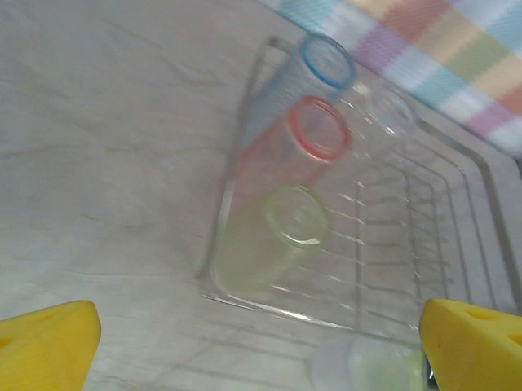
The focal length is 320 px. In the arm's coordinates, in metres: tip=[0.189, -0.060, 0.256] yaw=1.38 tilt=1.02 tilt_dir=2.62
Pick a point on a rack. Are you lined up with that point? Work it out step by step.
Rack: at (232, 163)
Going straight down, the gripper lands at: (129, 349)
Gap right in the picture ~ 0.089 m
Gap up in the picture ~ 0.219 m
Picture right, in the arm's axes = (cos(yaw), sin(yaw)) = (cos(1.38), sin(1.38)) = (0.190, 0.982)
Picture up, in the arm's axes = (-sin(yaw), cos(yaw)) = (-0.982, 0.190)
Move = gap right * picture right + gap up * picture up = 0.089 * (0.190, 0.982) + 0.219 * (-0.982, 0.190) = (-0.198, 0.129) m
Target = tip + move = (0.189, -0.060) + (-0.198, 0.129) = (-0.009, 0.069) m
Length of the move = sqrt((-0.198)**2 + 0.129**2) = 0.236 m
Lined up (within 0.02 m)? 0.236 >= 0.02, so no
